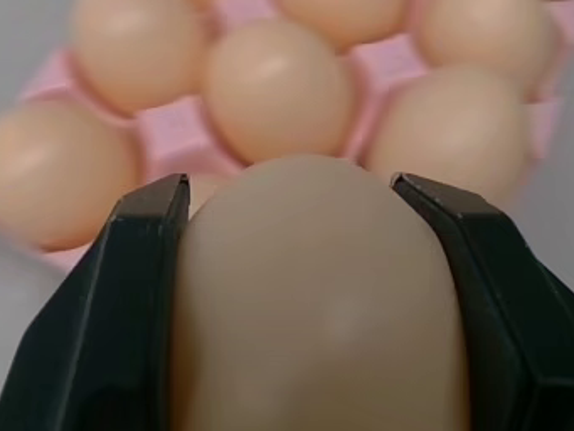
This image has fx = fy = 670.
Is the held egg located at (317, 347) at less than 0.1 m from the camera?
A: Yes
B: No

A: Yes

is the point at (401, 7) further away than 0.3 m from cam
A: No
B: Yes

A: No

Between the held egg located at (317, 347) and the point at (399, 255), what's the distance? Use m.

0.015 m.

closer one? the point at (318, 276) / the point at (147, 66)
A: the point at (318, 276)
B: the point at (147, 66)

A: the point at (318, 276)

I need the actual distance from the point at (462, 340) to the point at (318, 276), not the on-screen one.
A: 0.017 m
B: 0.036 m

A: 0.017 m

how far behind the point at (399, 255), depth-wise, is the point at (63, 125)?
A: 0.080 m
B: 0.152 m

A: 0.080 m

